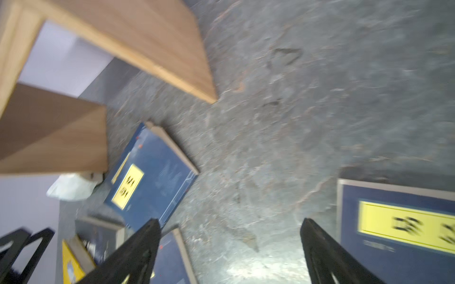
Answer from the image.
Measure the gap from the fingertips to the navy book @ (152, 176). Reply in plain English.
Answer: Approximately 25.3 cm.
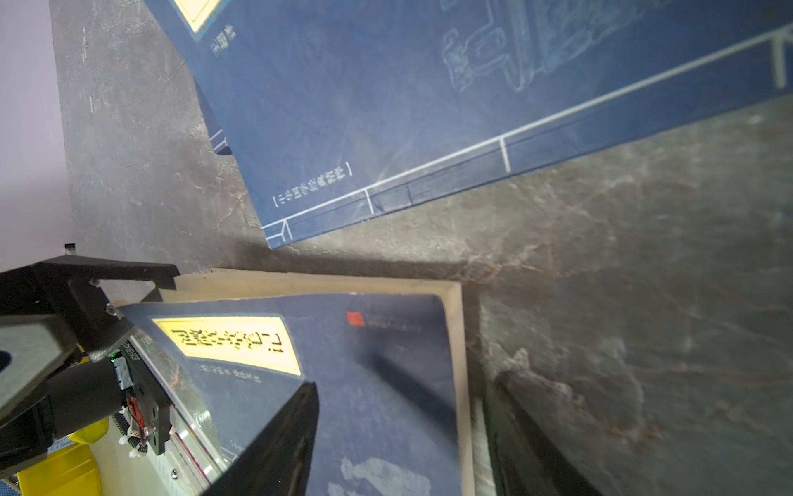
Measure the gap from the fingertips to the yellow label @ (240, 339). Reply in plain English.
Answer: Approximately 9.1 cm.
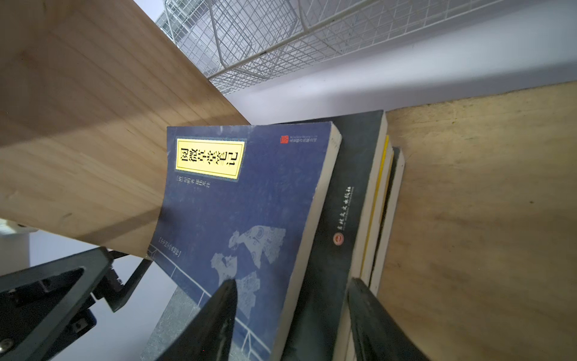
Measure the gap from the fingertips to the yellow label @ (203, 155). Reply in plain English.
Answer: Approximately 13.7 cm.
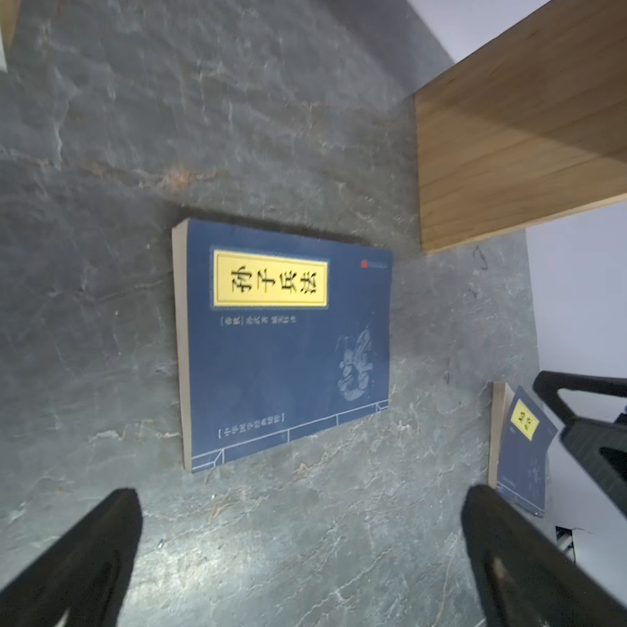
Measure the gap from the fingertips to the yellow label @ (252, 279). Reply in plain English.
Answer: Approximately 14.8 cm.
